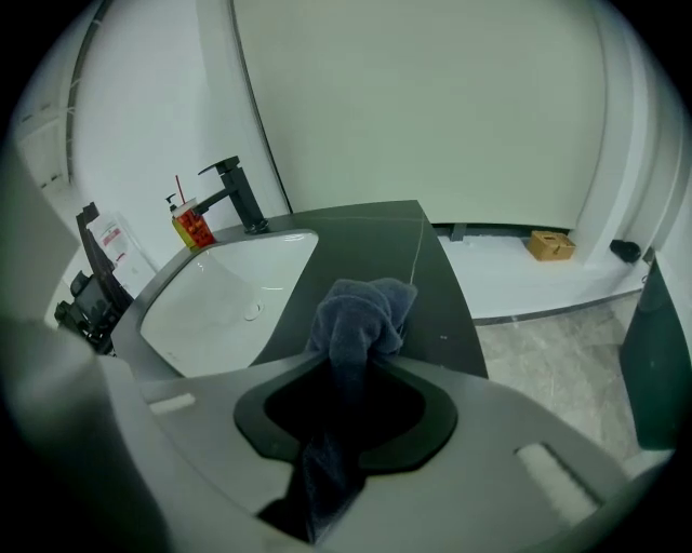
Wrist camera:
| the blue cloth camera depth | 97 millimeters |
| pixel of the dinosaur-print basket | not visible |
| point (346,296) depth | 101 millimeters |
